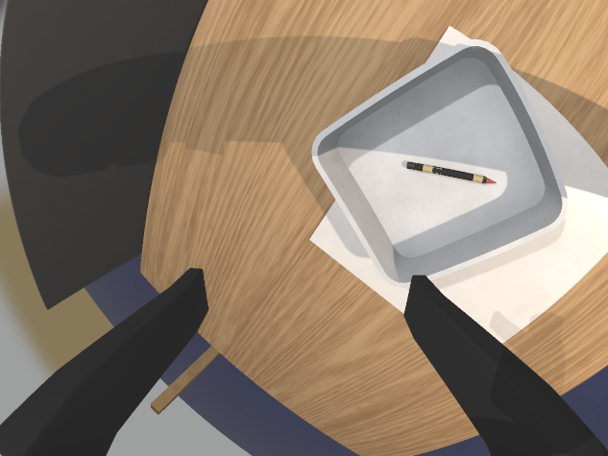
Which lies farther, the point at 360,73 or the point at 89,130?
the point at 89,130

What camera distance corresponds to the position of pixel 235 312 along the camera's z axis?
2.076 feet

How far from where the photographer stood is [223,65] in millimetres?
409

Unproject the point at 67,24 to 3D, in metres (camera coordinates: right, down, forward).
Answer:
(-0.336, -0.289, 0.247)

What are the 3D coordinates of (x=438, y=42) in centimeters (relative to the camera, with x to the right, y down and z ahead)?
(15.7, -21.7, 27.1)

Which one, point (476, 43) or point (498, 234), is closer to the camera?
point (476, 43)

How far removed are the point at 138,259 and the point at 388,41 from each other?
262.3 centimetres

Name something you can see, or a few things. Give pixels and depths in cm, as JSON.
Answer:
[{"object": "pen", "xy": [449, 173], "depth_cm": 31.5}, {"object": "bin", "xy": [451, 134], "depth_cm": 30.4}]

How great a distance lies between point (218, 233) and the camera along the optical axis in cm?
55.6

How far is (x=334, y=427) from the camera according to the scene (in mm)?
664

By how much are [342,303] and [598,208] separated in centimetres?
42.2

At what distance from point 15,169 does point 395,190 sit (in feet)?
1.974

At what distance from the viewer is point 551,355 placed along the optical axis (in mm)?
330

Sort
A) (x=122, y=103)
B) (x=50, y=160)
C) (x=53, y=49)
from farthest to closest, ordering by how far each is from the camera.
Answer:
(x=122, y=103) > (x=50, y=160) > (x=53, y=49)

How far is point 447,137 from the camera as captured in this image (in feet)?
1.010

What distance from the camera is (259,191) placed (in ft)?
1.544

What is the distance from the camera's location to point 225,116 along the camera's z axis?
44.5 cm

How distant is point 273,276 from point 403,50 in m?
0.421
